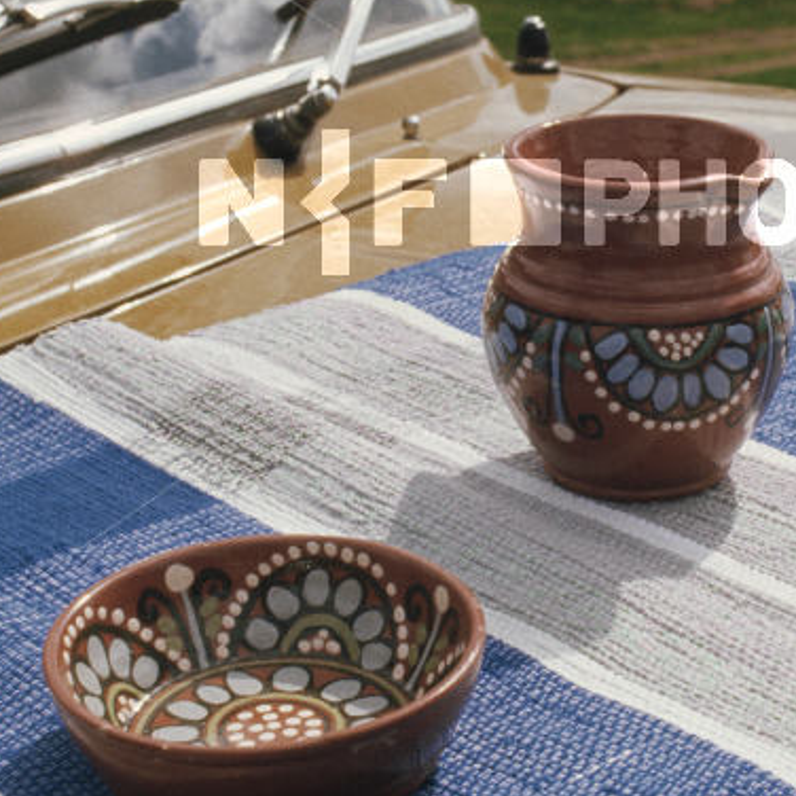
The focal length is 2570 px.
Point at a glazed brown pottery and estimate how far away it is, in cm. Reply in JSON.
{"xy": [267, 682], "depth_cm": 85.7}
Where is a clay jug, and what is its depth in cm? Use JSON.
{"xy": [636, 301], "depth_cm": 89.3}
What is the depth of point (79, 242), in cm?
97.5
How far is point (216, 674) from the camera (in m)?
0.86
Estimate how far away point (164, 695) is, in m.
0.85
